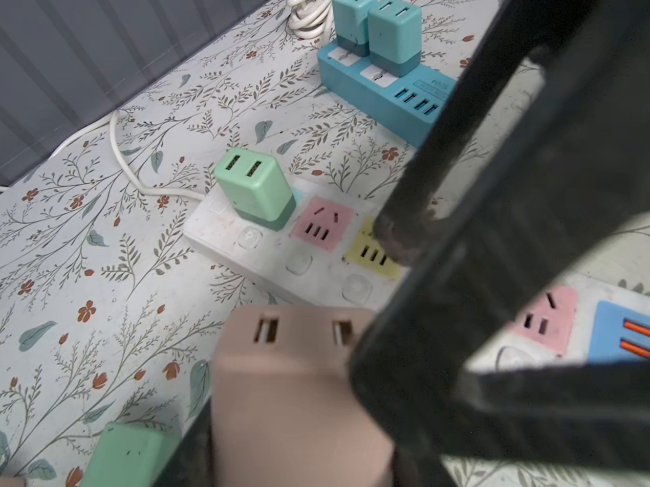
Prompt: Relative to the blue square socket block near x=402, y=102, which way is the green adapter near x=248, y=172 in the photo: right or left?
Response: left

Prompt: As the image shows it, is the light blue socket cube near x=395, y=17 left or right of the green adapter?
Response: right

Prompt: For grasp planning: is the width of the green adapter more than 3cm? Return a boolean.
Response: true

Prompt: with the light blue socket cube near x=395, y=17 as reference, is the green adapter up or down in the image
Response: down

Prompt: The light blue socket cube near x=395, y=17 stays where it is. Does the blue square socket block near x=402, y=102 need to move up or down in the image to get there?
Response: up

